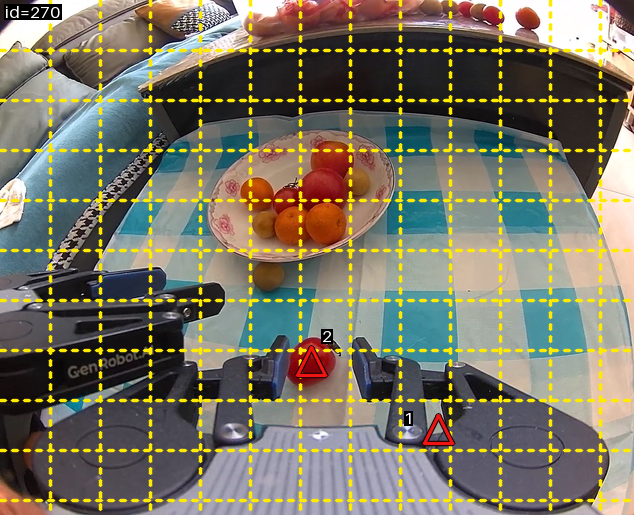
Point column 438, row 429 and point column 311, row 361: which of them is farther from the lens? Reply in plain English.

point column 311, row 361

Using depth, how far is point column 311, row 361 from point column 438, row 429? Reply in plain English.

That's roughly 9.2 cm.

